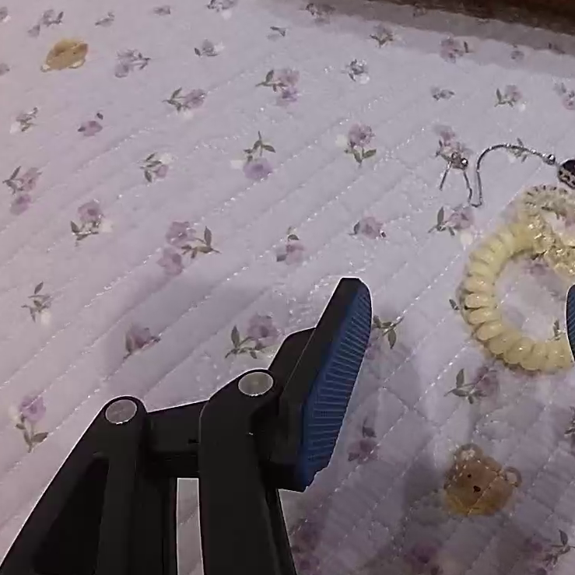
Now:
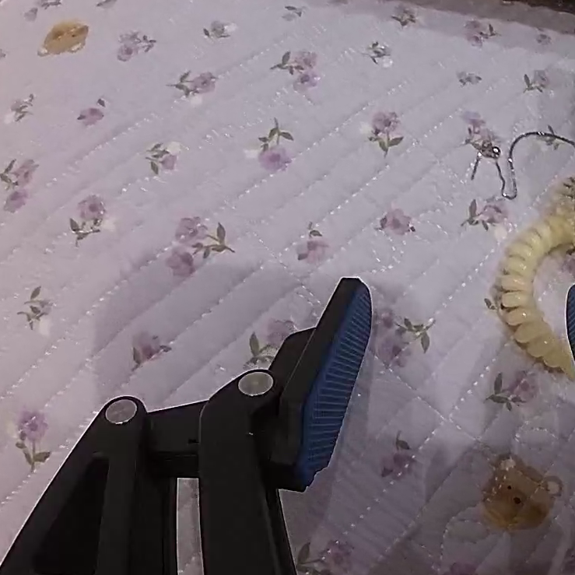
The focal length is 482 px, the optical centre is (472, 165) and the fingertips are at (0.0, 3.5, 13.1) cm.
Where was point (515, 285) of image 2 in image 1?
[478, 287]
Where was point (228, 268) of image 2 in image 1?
[213, 268]
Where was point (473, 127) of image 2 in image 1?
[444, 139]
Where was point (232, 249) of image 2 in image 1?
[217, 251]
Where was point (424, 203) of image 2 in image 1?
[395, 210]
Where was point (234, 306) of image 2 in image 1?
[218, 302]
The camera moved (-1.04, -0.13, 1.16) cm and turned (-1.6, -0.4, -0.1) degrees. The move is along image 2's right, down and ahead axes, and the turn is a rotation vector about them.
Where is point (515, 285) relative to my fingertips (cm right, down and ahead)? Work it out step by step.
Same point in image 1: (478, 287)
Lens distortion: small
With the camera's turn undone = (478, 287) rotated by (1.6, 0.4, 0.1) degrees = (481, 273)
Shift in x = 481 - 515 = -34 px
Pixels from centre = 481 - 472 = 9 px
Depth = (focal length × move right - pixels from centre × move ahead) / shift = (482 × (-1.04) - 9 × 1.16) / (-34) = (-501.28 - 10.44) / (-34) = -511.72 / (-34) = 15.1 cm
Right of the camera = (x - centre x) × depth / focal length = (515 - 472) × 15.1 / 482 = 1.3 cm
Down from the camera = (y - centre y) × depth / focal length = (285 - 165) × 15.1 / 482 = 3.8 cm
From the fingertips = (right, down, depth) - fingertips = (1.3, 3.8, 15.1) - (0.0, 3.5, 13.1) = (1.3, 0.3, 2.0) cm
Would closing now pinch that exact spot? no
